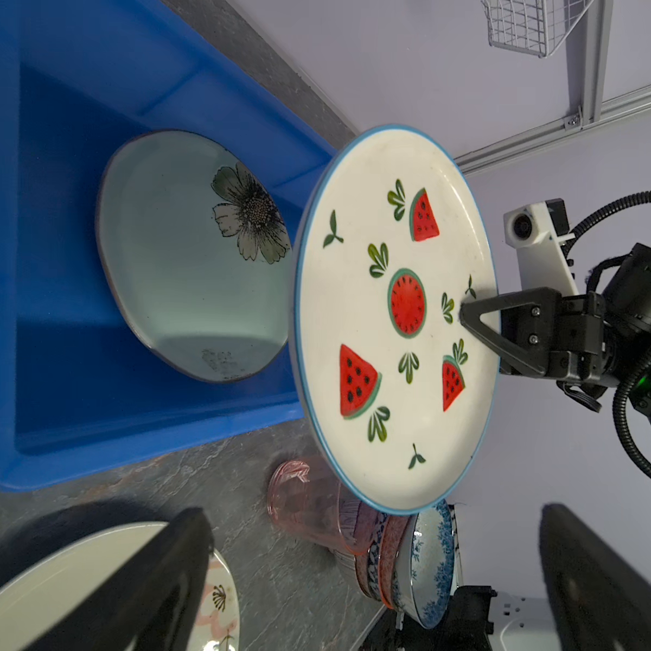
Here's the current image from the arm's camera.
- Going 26 centimetres along the direction the fingers point: short of the watermelon-print plate seen at (395, 374) still?
- Nope.
- Is the blue plastic bin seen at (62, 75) to the gripper's left or to its right?
- Left.
- Is the watermelon-print plate seen at (395, 374) leftward or rightward of the gripper?
- Right.
- Would the gripper still be short of the blue plastic bin after advancing 10 centimetres in the direction it points?
- Yep.
